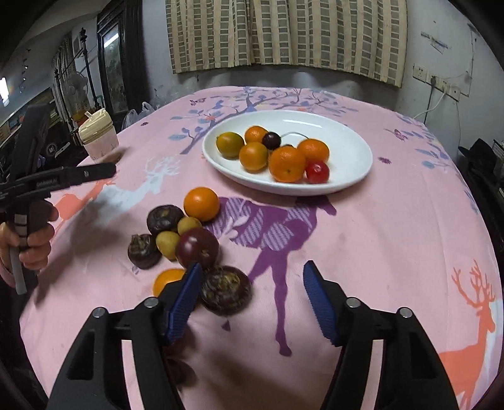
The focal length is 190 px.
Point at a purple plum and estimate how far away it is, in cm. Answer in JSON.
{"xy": [197, 248], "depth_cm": 14.8}
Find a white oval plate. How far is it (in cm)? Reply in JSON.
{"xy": [346, 148], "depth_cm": 27.8}
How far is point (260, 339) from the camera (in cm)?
12.3
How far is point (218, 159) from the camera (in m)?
0.263
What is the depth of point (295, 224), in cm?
19.3
